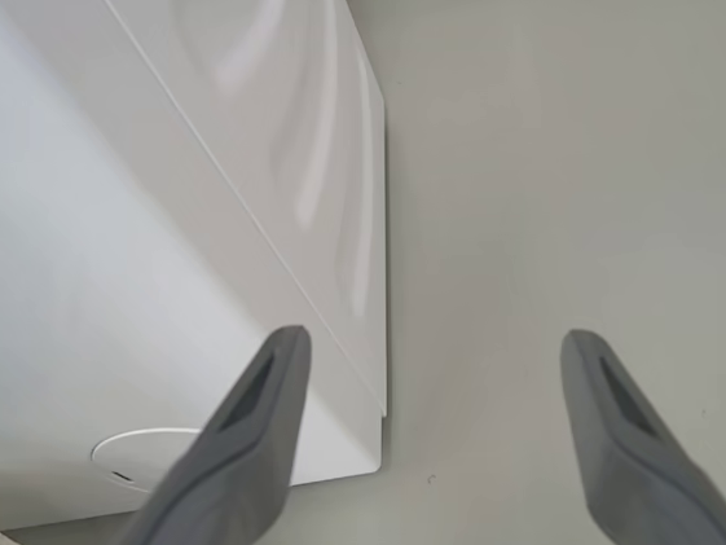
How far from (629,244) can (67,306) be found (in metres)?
0.368

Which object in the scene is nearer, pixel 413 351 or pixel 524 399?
pixel 524 399

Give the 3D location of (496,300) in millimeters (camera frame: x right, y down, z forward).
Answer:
(102, 21, 467)

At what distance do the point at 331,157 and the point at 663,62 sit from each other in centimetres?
33.8

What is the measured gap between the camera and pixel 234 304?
0.270 meters

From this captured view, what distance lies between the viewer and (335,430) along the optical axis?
1.164ft

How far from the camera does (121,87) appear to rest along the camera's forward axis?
21.8 centimetres

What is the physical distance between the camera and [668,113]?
51.1 cm

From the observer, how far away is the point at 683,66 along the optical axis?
535mm

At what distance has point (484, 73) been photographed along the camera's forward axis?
0.635 metres

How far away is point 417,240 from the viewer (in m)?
0.536

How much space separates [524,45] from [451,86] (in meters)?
0.089

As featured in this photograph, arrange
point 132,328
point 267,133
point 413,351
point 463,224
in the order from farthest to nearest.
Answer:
point 463,224 → point 413,351 → point 267,133 → point 132,328

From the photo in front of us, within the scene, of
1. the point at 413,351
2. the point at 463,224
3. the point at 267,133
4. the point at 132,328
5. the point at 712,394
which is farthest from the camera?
the point at 463,224

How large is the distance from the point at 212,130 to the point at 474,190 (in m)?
0.315

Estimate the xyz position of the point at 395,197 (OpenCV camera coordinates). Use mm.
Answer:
(33, -70, 578)

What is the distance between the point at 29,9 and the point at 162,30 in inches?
2.77

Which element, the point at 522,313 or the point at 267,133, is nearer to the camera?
the point at 267,133

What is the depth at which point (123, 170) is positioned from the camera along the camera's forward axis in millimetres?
214

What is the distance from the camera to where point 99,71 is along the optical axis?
207 millimetres

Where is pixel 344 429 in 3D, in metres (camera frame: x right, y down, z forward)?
(-0.008, 0.086, 0.358)

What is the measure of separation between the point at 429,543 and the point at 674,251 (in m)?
0.259

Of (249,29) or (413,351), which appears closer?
(249,29)
